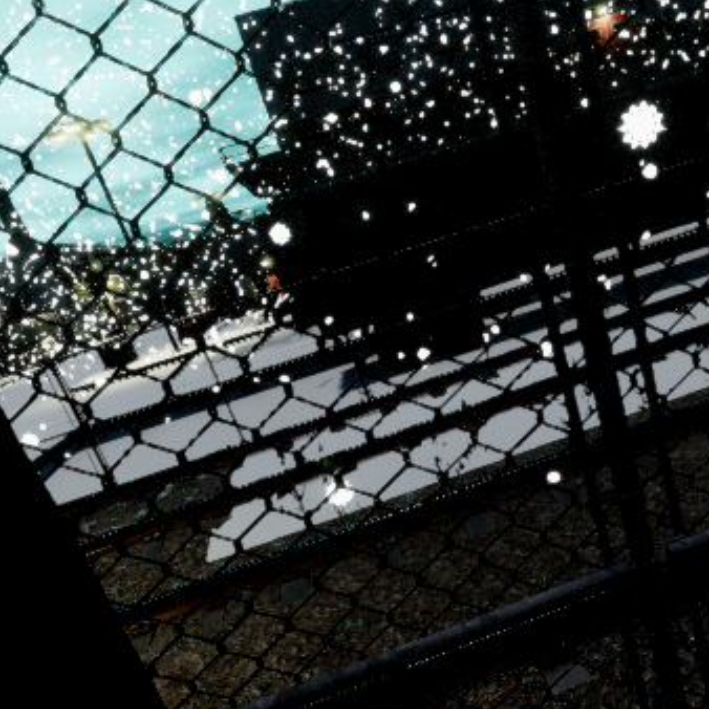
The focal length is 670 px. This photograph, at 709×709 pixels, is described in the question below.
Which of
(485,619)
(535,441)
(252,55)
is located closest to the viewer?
(485,619)

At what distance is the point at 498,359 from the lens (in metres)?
9.73

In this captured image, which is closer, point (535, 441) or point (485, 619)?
point (485, 619)

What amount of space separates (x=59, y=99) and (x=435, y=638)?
123 centimetres

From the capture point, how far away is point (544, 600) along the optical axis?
141cm

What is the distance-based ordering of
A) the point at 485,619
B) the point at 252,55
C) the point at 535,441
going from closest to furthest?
the point at 485,619, the point at 535,441, the point at 252,55

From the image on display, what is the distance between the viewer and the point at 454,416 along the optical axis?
7619 millimetres

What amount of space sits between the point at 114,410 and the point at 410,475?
14.8 m

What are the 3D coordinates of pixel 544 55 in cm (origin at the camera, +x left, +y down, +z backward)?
(-34, -52, -126)

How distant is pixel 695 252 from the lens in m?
17.5

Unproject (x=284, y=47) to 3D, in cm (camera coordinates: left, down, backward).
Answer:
(342, -1633, -4142)

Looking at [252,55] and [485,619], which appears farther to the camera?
[252,55]

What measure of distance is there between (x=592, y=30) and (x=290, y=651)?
4531cm

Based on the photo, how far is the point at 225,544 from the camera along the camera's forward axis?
6.77 meters

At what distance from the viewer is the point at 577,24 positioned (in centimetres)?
130

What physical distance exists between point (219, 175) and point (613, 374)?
35.8 ft

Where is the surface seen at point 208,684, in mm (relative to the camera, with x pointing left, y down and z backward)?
(933, 2121, -4212)

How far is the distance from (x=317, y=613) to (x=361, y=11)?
4194 centimetres

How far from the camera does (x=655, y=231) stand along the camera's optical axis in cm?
1391

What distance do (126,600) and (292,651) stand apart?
8.54 ft

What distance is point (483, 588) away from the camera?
13.6 feet

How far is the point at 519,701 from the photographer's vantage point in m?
2.98
